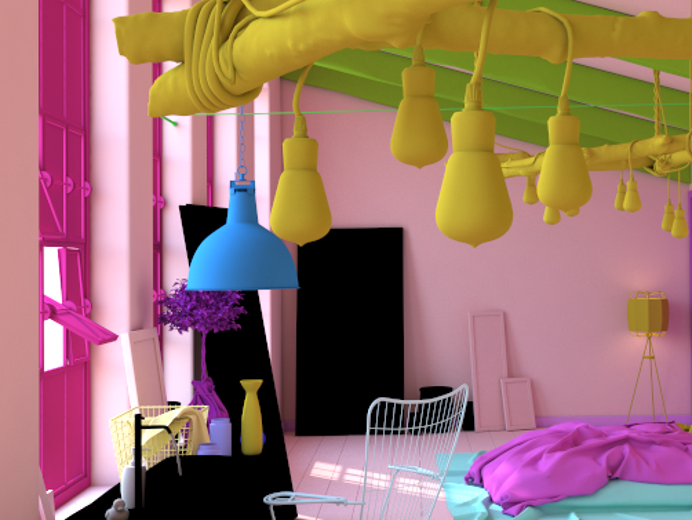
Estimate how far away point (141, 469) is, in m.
4.95
